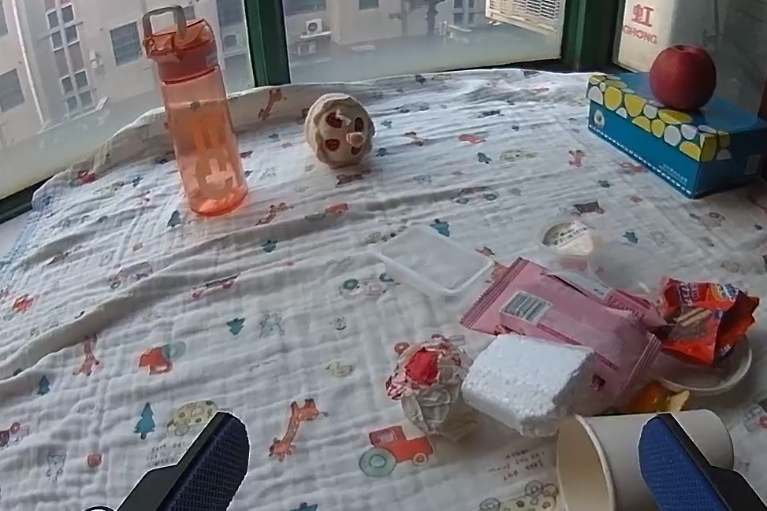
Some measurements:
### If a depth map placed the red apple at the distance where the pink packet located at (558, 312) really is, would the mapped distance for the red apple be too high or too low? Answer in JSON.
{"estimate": "too low"}

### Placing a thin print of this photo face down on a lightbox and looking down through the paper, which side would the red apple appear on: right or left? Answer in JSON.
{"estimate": "left"}

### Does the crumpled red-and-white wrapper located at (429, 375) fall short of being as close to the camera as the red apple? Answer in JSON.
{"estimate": "no"}

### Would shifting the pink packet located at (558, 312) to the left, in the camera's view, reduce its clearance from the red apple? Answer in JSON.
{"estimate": "no"}

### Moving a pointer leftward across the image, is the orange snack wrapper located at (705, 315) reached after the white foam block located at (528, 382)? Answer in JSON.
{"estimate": "no"}

